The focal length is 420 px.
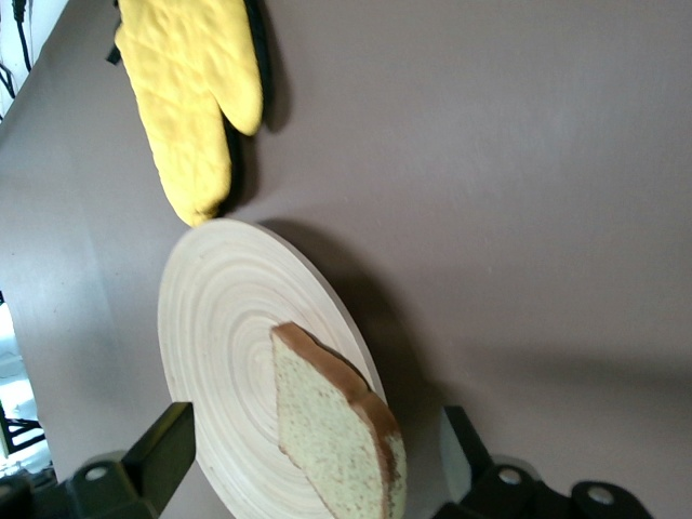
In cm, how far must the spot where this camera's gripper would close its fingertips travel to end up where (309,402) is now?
14.3

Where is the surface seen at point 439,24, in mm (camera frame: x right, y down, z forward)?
(51, -132, 231)

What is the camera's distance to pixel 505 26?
210mm

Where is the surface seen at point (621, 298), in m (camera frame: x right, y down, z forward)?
(0.131, 0.018, 0.200)

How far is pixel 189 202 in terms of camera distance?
37.4 cm

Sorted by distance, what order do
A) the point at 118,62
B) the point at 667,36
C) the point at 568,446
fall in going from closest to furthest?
the point at 667,36, the point at 568,446, the point at 118,62

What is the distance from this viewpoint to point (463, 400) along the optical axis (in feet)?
0.881

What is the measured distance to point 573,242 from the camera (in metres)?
0.209

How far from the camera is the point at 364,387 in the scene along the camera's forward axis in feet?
0.853

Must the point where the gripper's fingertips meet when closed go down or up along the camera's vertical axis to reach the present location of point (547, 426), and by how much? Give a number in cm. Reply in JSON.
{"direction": "down", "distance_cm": 3.4}

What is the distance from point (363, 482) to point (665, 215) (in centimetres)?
21.4

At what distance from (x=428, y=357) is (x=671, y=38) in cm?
20.6

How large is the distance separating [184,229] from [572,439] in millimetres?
400

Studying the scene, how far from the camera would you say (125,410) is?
687 millimetres

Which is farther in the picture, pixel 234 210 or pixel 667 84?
pixel 234 210

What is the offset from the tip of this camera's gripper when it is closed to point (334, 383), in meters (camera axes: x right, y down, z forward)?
(0.002, 0.017, 0.100)

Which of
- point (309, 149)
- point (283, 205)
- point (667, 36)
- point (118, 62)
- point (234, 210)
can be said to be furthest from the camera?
point (118, 62)

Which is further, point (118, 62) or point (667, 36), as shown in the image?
point (118, 62)

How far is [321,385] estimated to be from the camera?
278mm

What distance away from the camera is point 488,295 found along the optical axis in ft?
0.798

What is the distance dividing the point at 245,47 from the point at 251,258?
0.158m

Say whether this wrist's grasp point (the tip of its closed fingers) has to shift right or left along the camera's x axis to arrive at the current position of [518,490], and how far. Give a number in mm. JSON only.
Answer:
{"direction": "right", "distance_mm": 51}

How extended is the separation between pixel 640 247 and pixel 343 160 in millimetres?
184

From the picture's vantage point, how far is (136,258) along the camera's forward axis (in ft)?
1.795

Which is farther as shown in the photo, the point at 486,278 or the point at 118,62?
the point at 118,62

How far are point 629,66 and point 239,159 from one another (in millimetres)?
289

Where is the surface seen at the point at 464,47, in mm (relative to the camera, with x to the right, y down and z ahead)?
(63, -116, 225)
